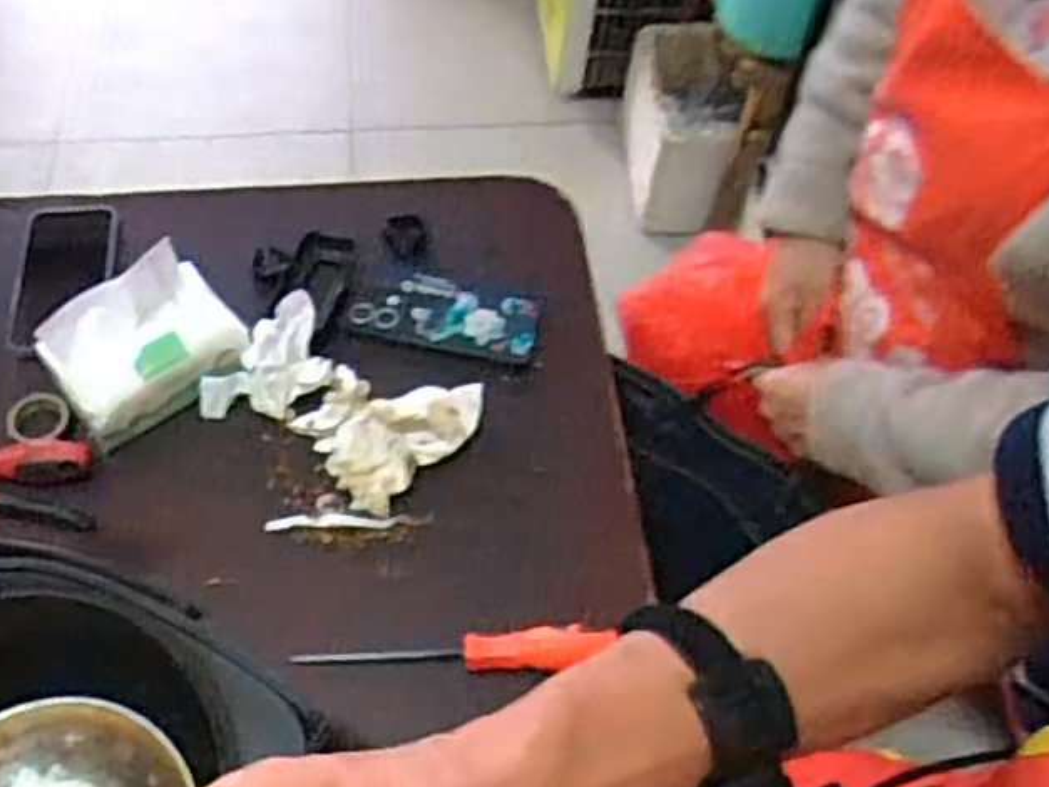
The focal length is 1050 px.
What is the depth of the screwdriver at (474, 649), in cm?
71.9
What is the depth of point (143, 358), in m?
0.774
